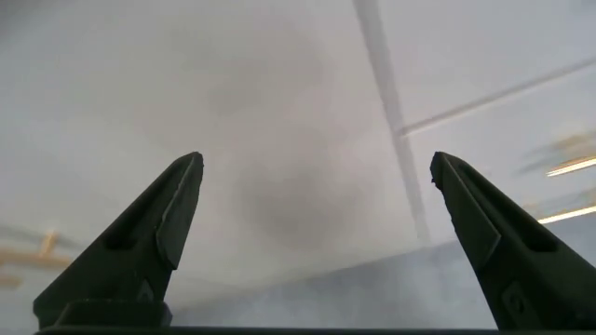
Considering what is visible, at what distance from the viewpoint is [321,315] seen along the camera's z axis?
0.698 metres

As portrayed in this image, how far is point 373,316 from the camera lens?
2.161 ft

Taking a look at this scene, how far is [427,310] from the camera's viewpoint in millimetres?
626

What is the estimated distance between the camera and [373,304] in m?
0.665

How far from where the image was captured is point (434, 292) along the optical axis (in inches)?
24.81

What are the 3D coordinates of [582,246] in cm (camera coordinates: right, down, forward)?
(53.6, 14.9, 56.6)

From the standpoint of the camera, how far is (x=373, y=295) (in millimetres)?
671

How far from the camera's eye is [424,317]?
2.045 ft

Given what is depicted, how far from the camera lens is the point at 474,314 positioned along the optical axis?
0.593m

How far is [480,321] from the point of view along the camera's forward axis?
0.588 m
